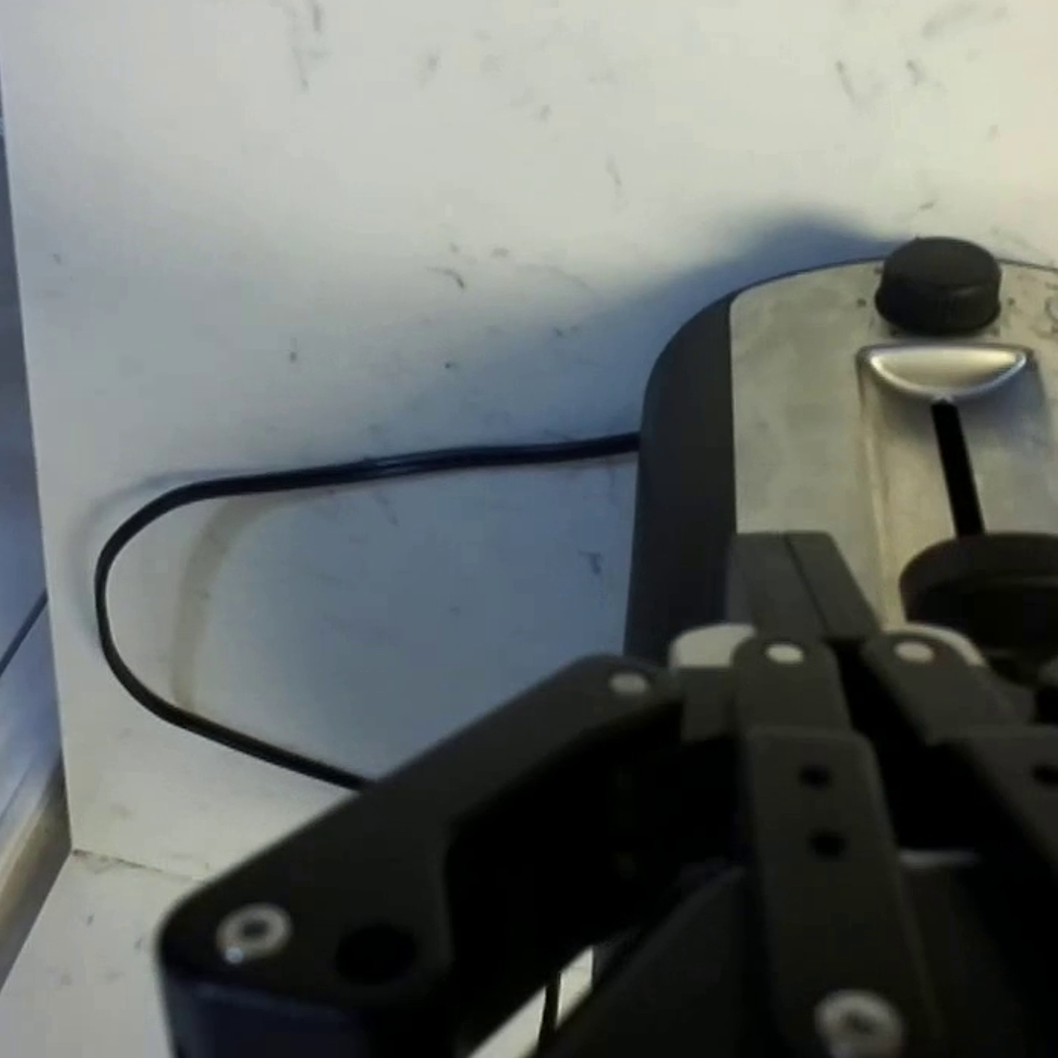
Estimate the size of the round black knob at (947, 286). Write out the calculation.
Physical size ≈ 2.7 cm
Endpoints: (880, 286), (999, 286)
Size in pixels = 999 - 880 = 119 px
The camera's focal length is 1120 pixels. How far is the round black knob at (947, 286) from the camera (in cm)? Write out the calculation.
Distance from the camera = focal length * physical size / size in pixels = 1120 * 2.7 / 119 = 25.4 cm
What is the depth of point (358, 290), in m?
0.337
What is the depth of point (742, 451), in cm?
25.2
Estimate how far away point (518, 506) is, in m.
0.390
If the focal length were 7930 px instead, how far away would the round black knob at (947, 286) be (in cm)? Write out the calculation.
Distance from the camera = focal length * physical size / size in pixels = 7930 * 2.7 / 119 = 179.9 cm
